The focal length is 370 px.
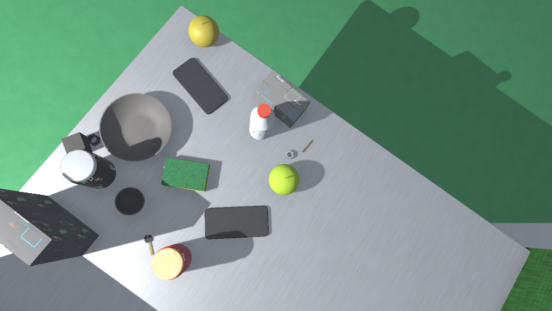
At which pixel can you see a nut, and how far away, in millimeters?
[91, 137], 924 millimeters

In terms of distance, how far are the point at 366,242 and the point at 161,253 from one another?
1.654 feet

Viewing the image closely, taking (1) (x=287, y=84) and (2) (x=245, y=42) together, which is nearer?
(1) (x=287, y=84)

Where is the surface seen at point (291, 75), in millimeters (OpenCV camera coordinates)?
(74, -393, 1828)

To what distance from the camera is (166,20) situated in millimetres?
1817

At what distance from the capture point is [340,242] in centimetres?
94.3

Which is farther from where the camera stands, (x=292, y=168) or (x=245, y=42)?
(x=245, y=42)

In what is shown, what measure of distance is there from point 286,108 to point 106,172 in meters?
0.448

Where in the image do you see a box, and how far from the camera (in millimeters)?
[40, 229], 672 millimeters

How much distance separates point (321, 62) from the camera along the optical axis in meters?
1.856

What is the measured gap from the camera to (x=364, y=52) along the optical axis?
6.197 feet

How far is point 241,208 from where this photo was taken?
0.926 m

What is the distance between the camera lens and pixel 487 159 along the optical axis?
1849mm

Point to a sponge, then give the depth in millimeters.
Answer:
(185, 174), 910 millimeters

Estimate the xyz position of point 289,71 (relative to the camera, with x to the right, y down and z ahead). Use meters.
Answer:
(0.065, -0.415, 1.831)

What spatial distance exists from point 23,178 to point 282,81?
134.4 cm

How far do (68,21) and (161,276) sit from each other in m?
1.533

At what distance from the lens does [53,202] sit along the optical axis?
88.1cm

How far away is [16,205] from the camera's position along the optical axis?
27.38 inches

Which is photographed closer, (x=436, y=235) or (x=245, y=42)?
(x=436, y=235)

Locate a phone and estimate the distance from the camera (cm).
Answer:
(236, 222), 91.9 cm
